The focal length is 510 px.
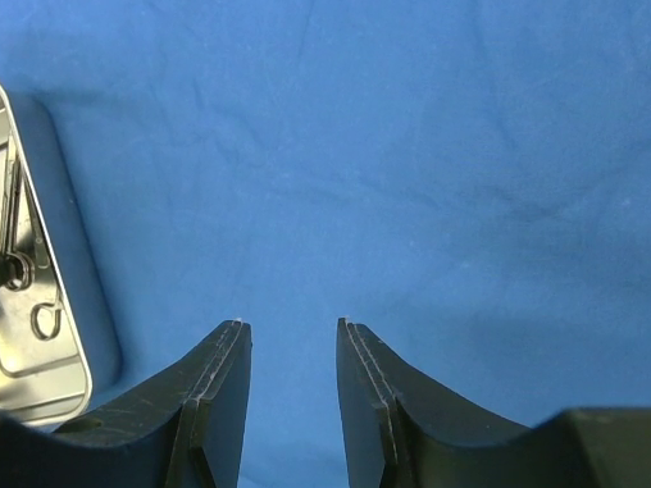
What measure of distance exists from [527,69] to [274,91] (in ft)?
0.467

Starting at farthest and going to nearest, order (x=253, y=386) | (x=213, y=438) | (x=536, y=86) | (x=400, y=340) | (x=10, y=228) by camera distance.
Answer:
(x=10, y=228)
(x=253, y=386)
(x=400, y=340)
(x=536, y=86)
(x=213, y=438)

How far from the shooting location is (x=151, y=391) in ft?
0.284

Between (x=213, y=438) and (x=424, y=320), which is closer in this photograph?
(x=213, y=438)

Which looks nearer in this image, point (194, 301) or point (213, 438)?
point (213, 438)

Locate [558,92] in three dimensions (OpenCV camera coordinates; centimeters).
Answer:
(12.1, -7.9, 27.3)

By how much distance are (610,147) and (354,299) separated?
158 millimetres

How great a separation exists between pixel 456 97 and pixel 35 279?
0.324 meters

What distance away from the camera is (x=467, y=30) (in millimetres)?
282

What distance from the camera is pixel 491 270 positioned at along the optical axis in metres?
0.287

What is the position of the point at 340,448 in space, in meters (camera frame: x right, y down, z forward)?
(0.009, 0.130, 0.315)

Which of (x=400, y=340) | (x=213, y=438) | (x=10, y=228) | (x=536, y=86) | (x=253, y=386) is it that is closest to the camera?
(x=213, y=438)

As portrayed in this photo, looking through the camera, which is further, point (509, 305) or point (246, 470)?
point (246, 470)

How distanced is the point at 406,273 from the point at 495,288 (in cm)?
4.9

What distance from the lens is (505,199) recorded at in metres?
0.283

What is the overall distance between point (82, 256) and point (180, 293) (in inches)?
2.98

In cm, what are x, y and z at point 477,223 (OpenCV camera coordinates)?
(8.4, -1.1, 28.7)

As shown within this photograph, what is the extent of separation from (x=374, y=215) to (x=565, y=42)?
0.133m

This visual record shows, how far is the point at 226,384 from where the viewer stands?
0.338ft

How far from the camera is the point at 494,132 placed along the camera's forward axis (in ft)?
0.926

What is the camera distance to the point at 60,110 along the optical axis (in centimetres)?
35.1

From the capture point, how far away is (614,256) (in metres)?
0.271

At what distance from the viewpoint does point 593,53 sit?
26.8cm
